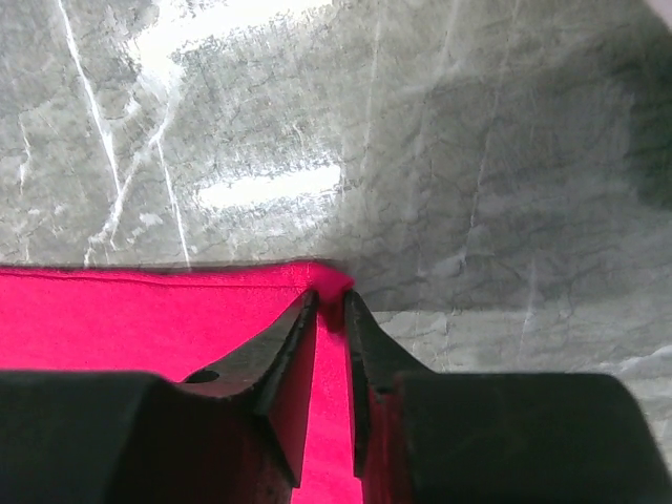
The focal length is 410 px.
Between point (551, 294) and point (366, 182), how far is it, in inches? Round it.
about 3 in
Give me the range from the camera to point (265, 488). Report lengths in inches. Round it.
about 3 in
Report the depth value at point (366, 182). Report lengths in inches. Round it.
about 5 in
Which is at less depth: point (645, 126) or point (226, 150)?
point (645, 126)
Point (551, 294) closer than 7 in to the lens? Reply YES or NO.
YES
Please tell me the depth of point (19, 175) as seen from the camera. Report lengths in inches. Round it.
about 6 in
